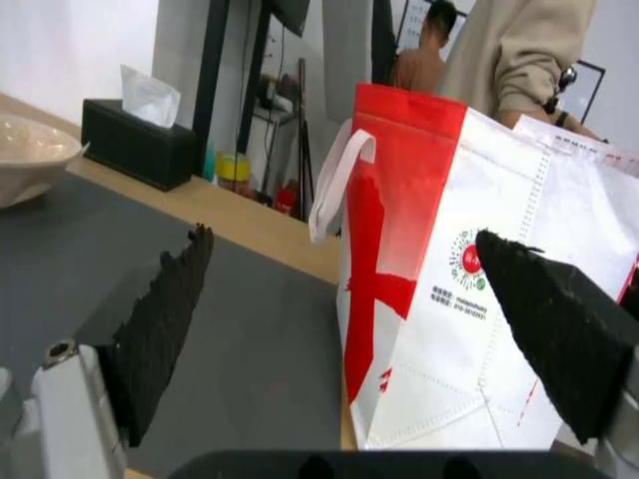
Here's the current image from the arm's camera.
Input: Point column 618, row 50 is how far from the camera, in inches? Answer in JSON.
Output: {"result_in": 98.1}
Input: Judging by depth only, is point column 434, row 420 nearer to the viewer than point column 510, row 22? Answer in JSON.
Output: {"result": true}
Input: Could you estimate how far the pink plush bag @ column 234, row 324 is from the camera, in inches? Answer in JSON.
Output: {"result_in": null}
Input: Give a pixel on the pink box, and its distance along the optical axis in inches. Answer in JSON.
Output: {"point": null, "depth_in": null}
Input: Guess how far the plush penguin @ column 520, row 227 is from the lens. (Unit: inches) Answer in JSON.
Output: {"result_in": null}
